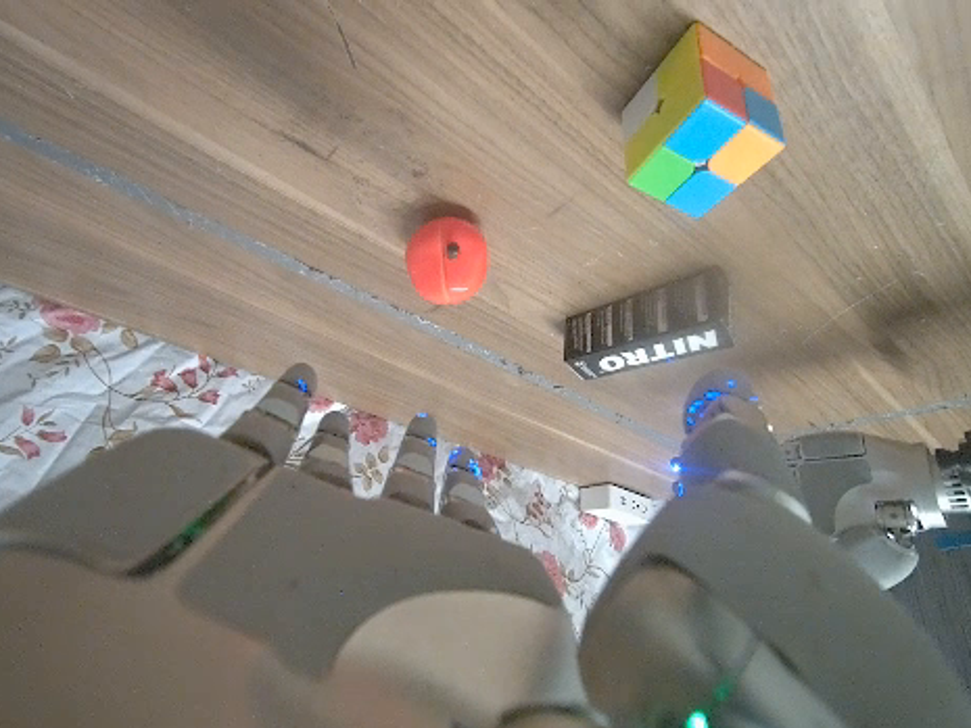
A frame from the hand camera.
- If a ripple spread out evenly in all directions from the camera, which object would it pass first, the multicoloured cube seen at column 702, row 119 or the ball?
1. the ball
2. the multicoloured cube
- 2
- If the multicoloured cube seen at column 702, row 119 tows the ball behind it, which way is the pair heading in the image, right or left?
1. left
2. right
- 2
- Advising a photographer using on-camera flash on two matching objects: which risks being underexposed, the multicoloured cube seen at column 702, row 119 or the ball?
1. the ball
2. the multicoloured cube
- 1
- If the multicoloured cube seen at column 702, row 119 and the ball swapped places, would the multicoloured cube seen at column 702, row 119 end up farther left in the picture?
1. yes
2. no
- 1
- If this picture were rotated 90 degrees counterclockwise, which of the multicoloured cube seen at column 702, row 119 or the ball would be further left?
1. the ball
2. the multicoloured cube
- 2
